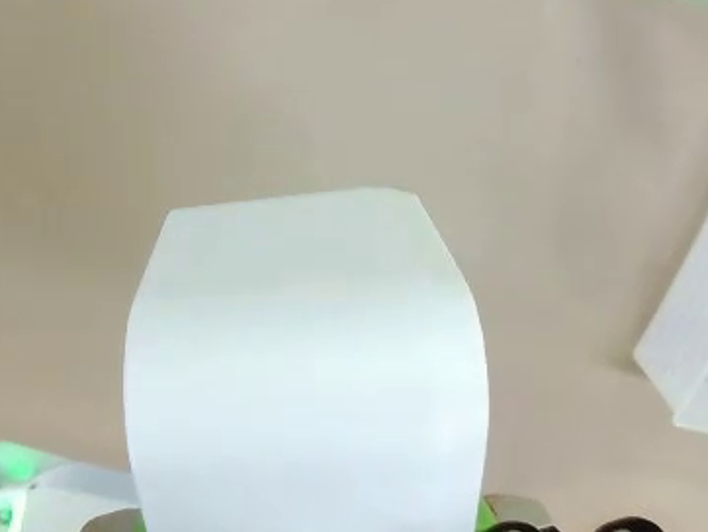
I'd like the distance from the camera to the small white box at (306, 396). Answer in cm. 8.5
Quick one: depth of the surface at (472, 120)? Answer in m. 0.387
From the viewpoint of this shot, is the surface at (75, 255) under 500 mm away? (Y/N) Y
